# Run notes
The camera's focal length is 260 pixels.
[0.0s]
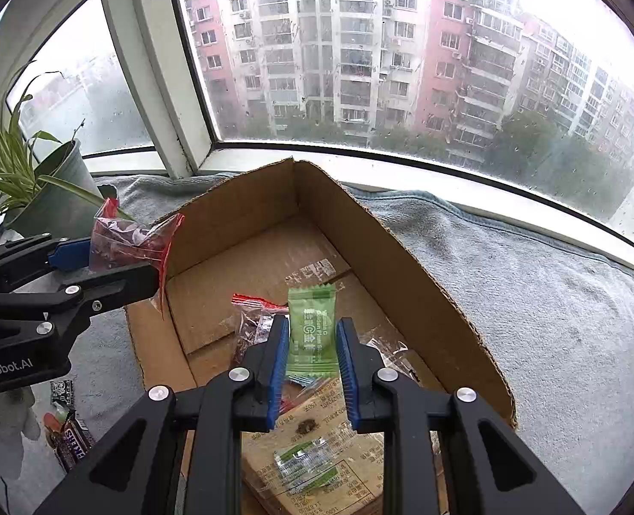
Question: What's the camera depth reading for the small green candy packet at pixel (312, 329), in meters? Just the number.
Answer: 0.119

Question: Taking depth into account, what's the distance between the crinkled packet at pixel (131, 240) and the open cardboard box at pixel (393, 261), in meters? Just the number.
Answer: 0.154

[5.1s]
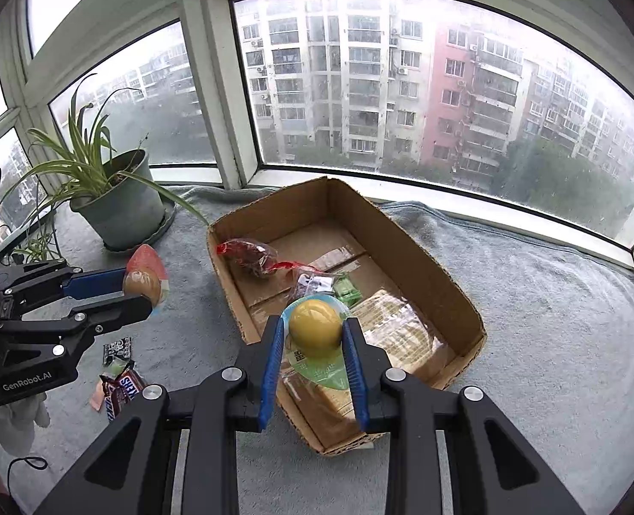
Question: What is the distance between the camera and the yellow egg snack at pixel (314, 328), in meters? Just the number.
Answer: 0.118

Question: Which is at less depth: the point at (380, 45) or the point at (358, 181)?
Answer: point at (380, 45)

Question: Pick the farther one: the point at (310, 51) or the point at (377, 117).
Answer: point at (377, 117)

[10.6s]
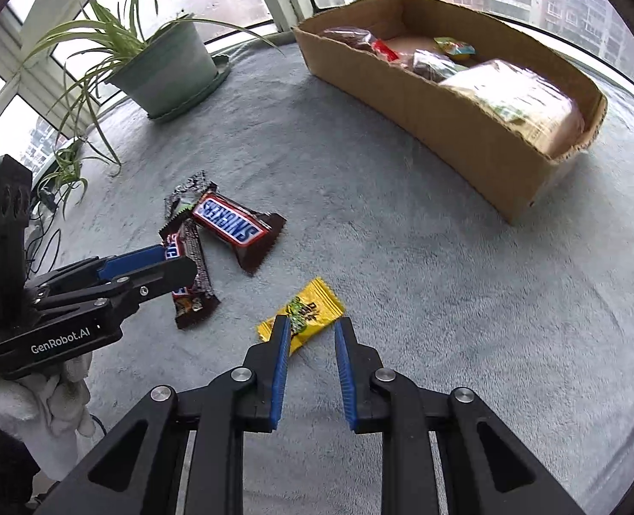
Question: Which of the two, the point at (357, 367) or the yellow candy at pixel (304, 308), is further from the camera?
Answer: yellow candy at pixel (304, 308)

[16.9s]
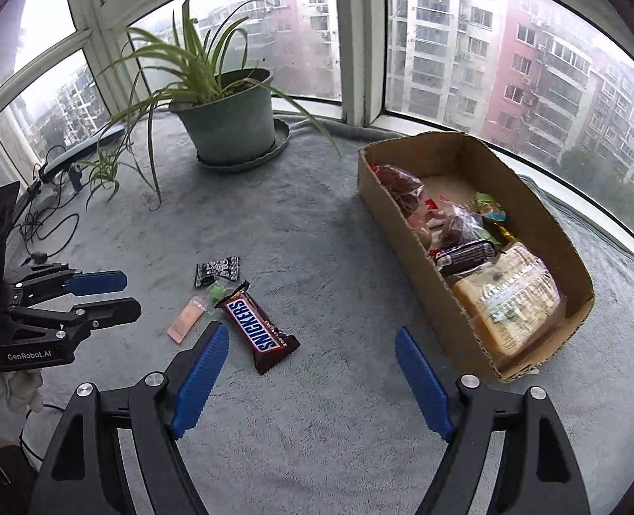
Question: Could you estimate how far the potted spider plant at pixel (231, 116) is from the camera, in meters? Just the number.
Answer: 0.276

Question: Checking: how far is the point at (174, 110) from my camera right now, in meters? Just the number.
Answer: 0.259

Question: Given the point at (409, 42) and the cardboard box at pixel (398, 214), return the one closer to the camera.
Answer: cardboard box at pixel (398, 214)

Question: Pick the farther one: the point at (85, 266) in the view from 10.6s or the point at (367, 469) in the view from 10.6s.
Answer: point at (85, 266) in the view from 10.6s

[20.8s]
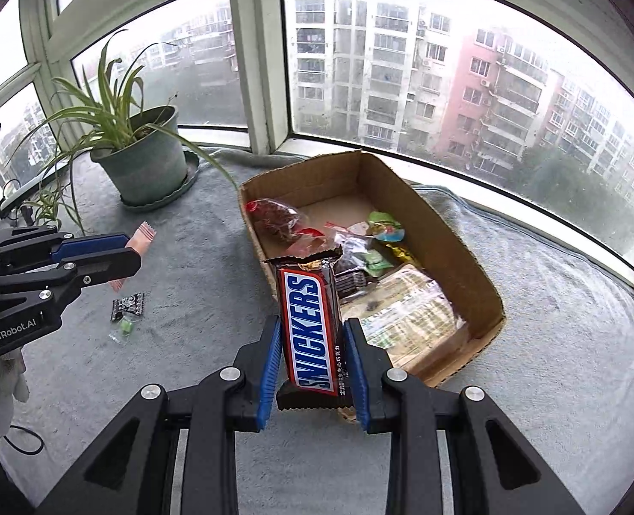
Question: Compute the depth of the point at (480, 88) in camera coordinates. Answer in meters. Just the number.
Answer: 0.239

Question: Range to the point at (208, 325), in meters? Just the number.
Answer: 0.239

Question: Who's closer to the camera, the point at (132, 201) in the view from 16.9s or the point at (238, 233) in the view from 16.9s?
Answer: point at (238, 233) in the view from 16.9s

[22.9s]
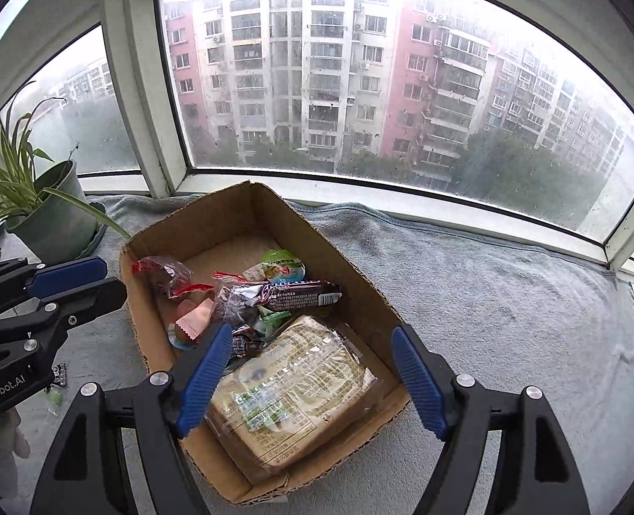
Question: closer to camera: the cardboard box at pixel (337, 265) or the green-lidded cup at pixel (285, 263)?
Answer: cardboard box

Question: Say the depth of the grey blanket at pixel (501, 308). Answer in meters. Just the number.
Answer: 0.251

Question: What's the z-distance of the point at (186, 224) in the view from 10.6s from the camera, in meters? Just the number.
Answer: 0.173

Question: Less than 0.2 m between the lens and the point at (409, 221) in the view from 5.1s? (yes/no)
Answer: No.

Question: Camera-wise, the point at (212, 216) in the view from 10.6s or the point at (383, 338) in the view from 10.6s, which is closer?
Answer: point at (383, 338) in the view from 10.6s

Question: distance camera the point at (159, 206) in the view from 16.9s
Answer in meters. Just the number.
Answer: 0.325

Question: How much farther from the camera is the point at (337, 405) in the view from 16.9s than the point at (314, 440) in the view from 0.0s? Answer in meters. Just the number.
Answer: 0.066

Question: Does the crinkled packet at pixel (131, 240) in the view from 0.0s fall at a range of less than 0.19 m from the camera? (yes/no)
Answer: Yes.

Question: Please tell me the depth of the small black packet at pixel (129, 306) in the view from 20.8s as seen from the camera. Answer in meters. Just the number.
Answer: 0.237

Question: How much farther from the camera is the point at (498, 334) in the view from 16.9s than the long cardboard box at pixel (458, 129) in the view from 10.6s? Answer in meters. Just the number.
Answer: 0.043

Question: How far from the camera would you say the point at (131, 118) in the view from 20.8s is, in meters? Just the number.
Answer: 0.313

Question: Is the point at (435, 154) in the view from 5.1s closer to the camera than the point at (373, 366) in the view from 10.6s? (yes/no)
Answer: No.

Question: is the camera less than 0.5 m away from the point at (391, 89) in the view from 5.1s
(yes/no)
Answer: Yes.

